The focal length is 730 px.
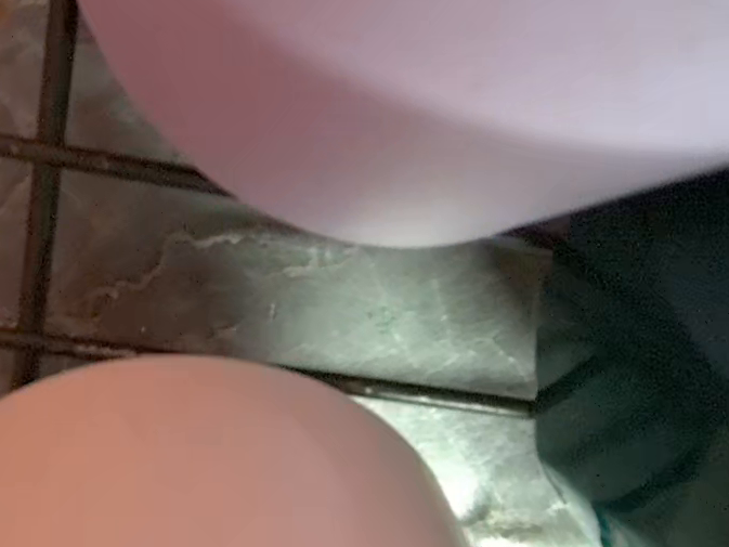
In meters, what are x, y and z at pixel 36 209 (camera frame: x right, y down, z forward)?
(-0.055, -0.010, 0.114)

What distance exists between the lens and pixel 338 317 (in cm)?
13.7

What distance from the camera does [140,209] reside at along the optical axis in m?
0.120

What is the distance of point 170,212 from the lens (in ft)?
0.400

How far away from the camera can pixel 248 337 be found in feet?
0.431

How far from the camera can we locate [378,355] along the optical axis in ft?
0.463

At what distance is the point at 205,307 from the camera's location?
128mm

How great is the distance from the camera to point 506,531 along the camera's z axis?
16.0 cm

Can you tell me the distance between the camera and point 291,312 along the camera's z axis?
0.133 m

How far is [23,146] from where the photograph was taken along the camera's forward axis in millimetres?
111

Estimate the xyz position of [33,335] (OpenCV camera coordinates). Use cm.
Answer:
(-5.8, 1.0, 11.8)

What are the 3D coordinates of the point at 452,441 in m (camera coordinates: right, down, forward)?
(0.015, 0.031, 0.151)
